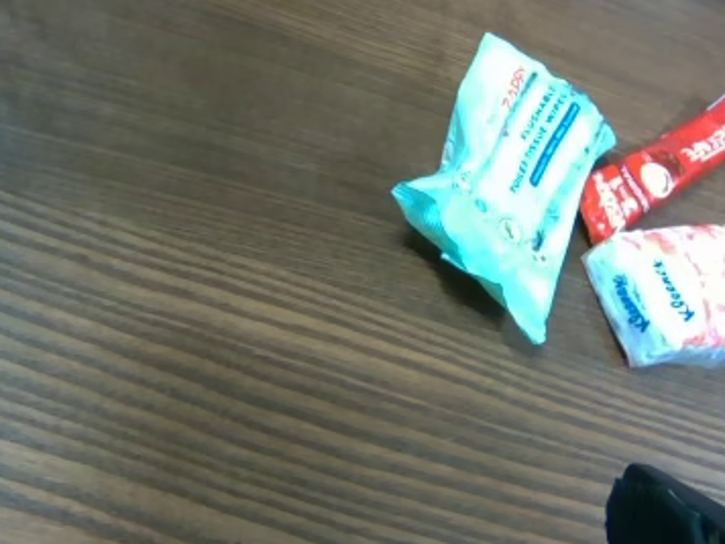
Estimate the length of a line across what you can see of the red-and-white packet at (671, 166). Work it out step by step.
Actual size: about 2.6 cm
Edge pixels: (656, 141), (684, 186)
Size in the image = sqrt((684 - 656)^2 + (186 - 141)^2) = 53 px
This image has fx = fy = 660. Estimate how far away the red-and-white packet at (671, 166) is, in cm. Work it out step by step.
Depth = focal length * actual size / size in the image = 660 * 2.6 / 53 = 32.4 cm
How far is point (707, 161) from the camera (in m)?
0.330
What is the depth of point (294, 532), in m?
0.222
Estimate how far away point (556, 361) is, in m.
0.275
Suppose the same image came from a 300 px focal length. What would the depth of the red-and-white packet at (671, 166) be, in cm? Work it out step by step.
Depth = focal length * actual size / size in the image = 300 * 2.6 / 53 = 14.7 cm
